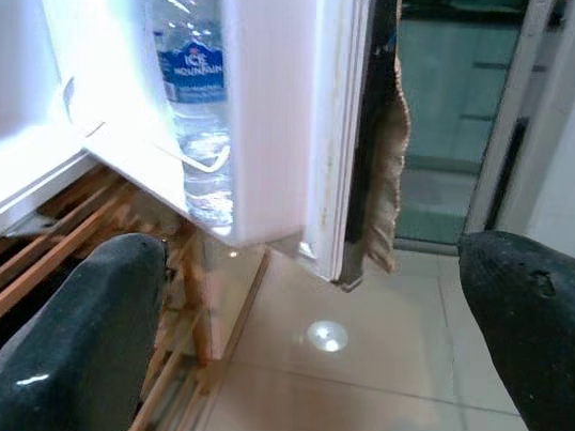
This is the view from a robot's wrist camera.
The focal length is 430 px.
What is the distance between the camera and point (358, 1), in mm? 241 mm.
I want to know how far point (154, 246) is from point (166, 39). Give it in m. 0.219 m.
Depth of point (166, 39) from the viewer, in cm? 26.9 cm.
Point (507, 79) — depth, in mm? 1101 mm.
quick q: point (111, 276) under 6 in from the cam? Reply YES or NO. YES.
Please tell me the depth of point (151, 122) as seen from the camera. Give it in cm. 44.6 cm.
